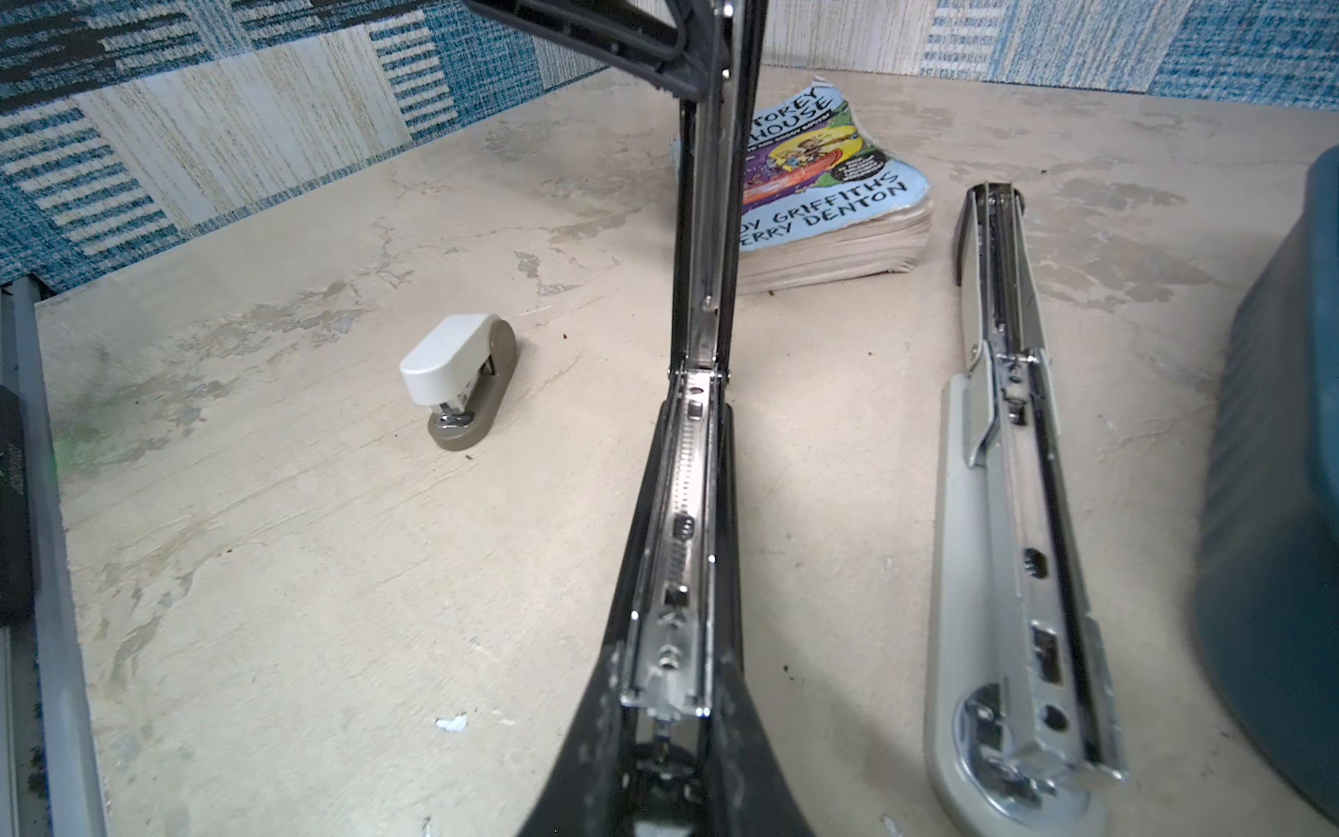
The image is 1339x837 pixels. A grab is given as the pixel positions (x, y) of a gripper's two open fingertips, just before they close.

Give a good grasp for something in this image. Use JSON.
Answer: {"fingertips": [[410, 445], [529, 325]]}

